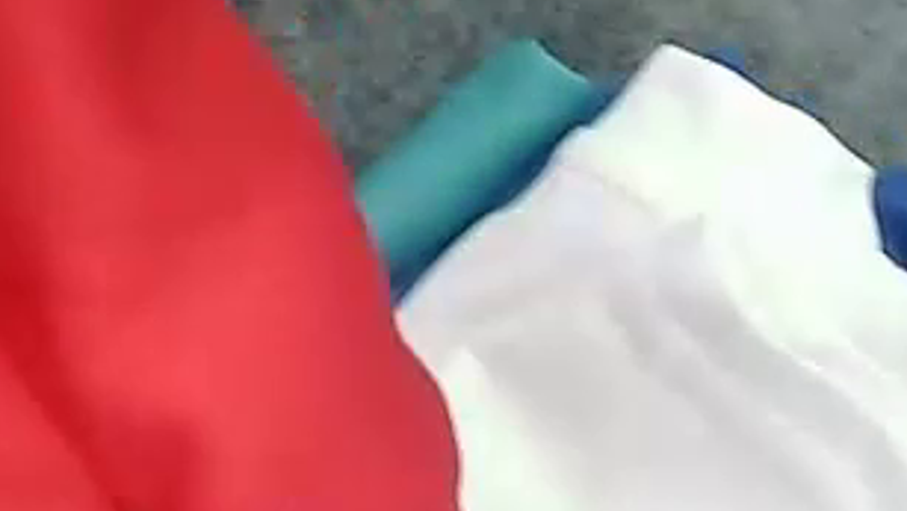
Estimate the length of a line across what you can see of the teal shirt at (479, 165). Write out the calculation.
Real size ≈ 2.1 cm
Edges: (429, 110), (509, 198)
Size in pixels = √((509 − 429)² + (198 − 110)²) = 119 px
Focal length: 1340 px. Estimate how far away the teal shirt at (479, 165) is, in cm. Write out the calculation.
Depth = focal length × real size ÷ size in pixels = 1340 × 2.1 ÷ 119 = 23.6 cm
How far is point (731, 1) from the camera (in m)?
0.253
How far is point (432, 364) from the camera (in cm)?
22.1
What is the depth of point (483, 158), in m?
0.230
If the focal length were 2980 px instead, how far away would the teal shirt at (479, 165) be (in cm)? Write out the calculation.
Depth = focal length × real size ÷ size in pixels = 2980 × 2.1 ÷ 119 = 52.6 cm
